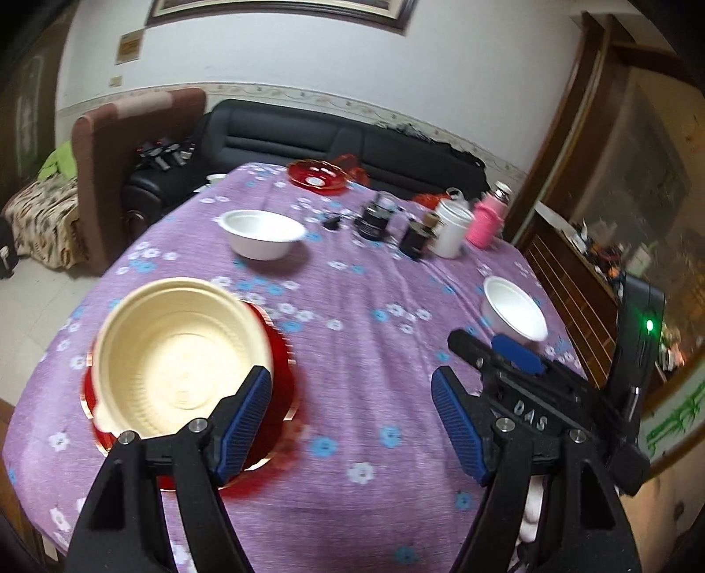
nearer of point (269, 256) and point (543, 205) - point (269, 256)
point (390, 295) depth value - 41.1 centimeters
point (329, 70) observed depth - 123.6 centimeters
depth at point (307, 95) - 134.0 centimeters
